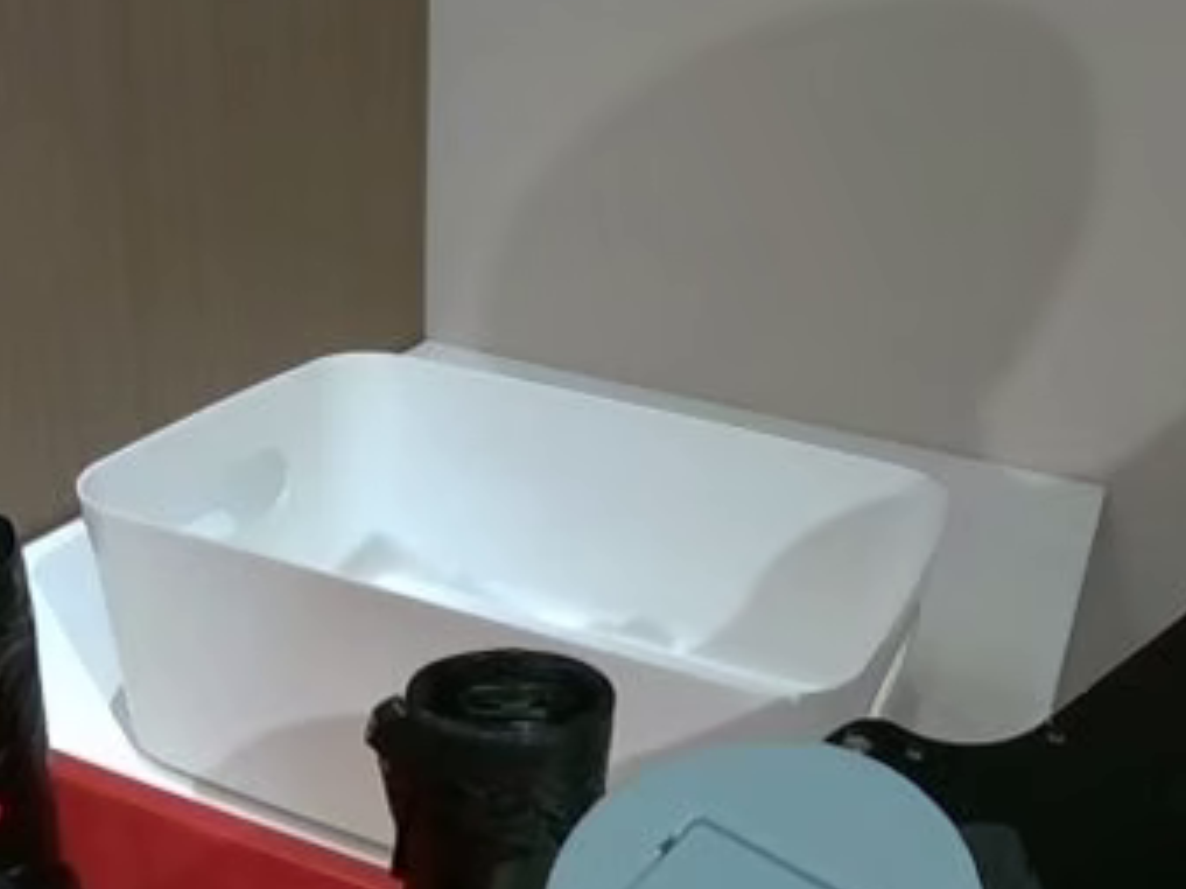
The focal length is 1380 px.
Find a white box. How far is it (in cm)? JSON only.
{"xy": [365, 519], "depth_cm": 66.1}
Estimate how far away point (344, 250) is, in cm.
89.8
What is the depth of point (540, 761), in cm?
29.8
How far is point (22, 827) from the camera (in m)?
0.38
